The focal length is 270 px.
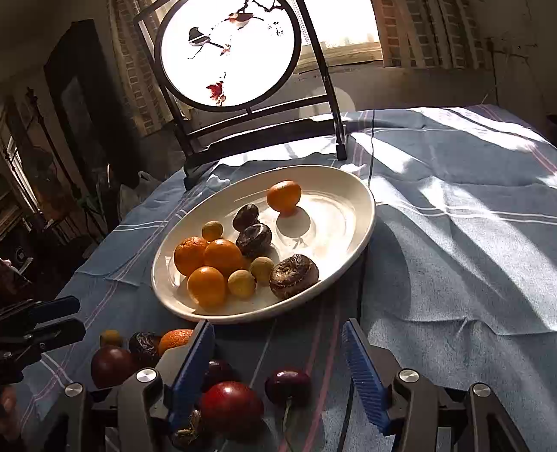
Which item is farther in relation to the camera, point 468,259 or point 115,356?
point 468,259

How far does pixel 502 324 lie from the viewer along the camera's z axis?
133 millimetres

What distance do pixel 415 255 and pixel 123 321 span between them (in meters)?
0.327

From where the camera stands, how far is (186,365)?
0.081 m

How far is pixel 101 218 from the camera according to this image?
1.787 metres

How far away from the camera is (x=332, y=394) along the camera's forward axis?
14.4cm

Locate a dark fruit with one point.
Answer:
(191, 430)

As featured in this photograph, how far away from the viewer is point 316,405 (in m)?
0.140

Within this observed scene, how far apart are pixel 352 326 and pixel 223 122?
0.532 metres

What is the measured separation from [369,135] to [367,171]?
6.89 inches

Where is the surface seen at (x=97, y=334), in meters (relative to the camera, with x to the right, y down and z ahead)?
(-0.236, 0.132, 0.261)

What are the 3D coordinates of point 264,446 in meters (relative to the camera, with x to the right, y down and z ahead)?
(-0.009, 0.136, 0.122)

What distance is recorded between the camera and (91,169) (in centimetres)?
153.0

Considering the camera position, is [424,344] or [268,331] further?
[268,331]

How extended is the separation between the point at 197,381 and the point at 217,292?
0.454 ft

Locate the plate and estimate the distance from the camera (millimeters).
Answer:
(284, 196), 310 millimeters

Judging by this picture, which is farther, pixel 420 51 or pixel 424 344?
pixel 420 51

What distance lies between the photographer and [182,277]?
0.286 m

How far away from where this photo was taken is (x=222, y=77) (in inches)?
18.78
